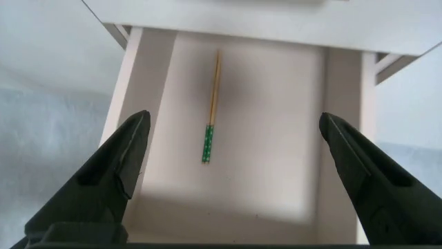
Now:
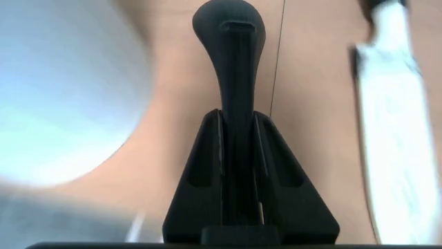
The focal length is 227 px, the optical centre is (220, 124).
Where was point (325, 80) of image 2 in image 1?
out of view
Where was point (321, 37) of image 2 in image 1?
out of view
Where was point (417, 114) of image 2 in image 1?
out of view
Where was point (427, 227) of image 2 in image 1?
out of view
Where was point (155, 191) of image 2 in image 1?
out of view
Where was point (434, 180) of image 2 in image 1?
out of view
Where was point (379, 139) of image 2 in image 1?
out of view
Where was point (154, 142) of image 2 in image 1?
out of view
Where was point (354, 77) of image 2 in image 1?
out of view
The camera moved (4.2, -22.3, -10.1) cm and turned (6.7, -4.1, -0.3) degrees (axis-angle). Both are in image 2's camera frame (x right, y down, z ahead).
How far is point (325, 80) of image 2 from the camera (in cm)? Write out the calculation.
In image 1: out of view, so can't triangulate
Depth by eye: about 21.9 cm
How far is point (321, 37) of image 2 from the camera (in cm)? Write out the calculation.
In image 1: out of view, so can't triangulate
Depth by eye: about 23.5 cm
